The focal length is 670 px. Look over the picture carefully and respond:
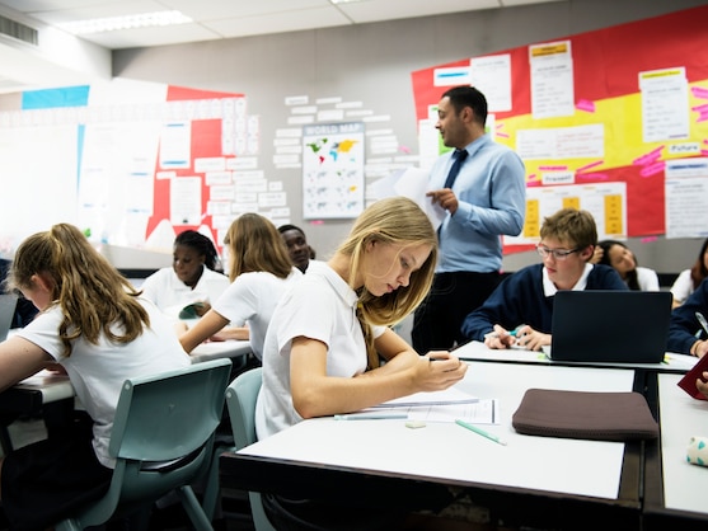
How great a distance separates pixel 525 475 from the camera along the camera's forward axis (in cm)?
93

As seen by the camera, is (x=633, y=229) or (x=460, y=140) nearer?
(x=460, y=140)

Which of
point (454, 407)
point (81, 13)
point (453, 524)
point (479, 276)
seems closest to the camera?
point (453, 524)

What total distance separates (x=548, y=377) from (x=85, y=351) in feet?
3.91

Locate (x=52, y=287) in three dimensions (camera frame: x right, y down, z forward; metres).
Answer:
(-0.80, 0.06, 1.80)

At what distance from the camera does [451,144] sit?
9.84ft

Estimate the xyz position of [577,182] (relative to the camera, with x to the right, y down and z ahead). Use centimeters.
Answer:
(141, -52, 425)

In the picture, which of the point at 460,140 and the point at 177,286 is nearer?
the point at 460,140

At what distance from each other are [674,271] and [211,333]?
294cm

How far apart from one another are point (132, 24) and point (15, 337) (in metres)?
3.68

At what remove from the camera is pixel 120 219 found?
17.6ft

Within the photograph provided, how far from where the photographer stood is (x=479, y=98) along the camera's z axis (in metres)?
2.90

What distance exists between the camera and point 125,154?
537 centimetres

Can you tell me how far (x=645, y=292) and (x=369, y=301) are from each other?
0.83 m

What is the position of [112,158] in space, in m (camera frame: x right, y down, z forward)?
(-1.93, -0.86, 5.41)

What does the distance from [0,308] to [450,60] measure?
333 centimetres

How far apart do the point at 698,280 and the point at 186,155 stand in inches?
144

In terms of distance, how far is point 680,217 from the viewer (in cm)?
403

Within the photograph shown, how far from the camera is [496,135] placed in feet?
14.6

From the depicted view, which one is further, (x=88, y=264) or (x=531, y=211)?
(x=531, y=211)

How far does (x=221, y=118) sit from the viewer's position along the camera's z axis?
5.10 metres

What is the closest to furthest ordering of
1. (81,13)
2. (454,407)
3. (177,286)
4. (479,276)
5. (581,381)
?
(454,407) → (581,381) → (479,276) → (177,286) → (81,13)

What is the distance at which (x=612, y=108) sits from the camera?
13.7 ft
